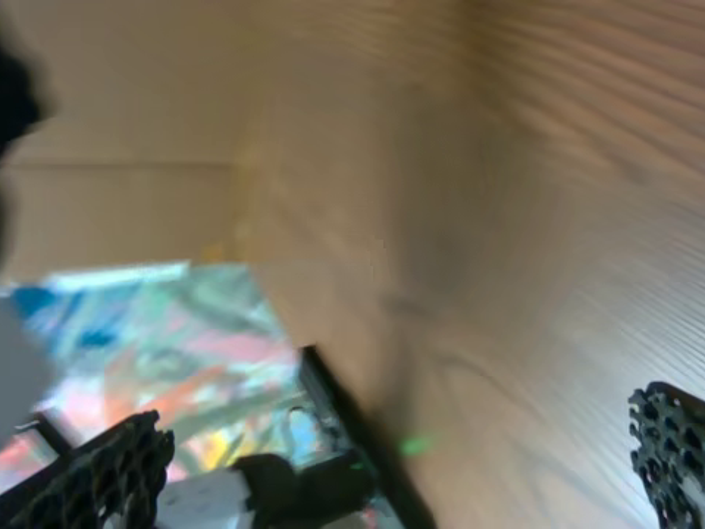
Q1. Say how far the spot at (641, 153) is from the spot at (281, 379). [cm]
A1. It comes to 108.6 cm.

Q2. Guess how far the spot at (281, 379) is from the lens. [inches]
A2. About 48.2 in.

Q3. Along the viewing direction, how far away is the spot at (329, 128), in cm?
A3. Roughly 58.1 cm from the viewpoint.

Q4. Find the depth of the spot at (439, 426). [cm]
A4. Around 44.5 cm.

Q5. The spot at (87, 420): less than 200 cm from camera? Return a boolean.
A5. True

